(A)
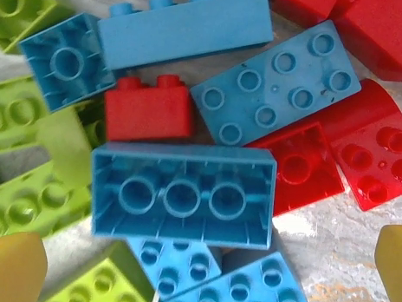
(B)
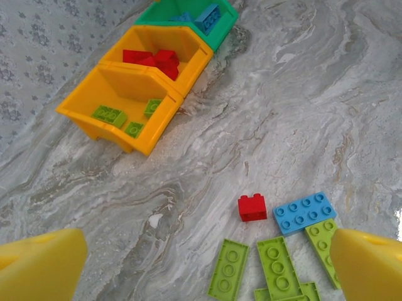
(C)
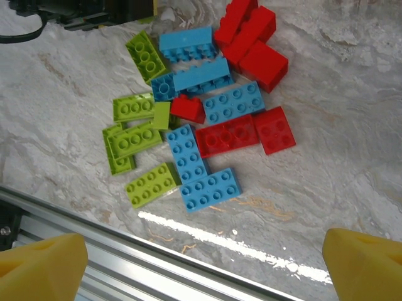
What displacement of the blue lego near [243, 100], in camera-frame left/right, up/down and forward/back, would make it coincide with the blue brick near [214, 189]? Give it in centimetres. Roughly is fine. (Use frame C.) left: 3cm, down: 10cm and forward: 0cm
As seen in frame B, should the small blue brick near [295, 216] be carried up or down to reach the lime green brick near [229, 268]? down
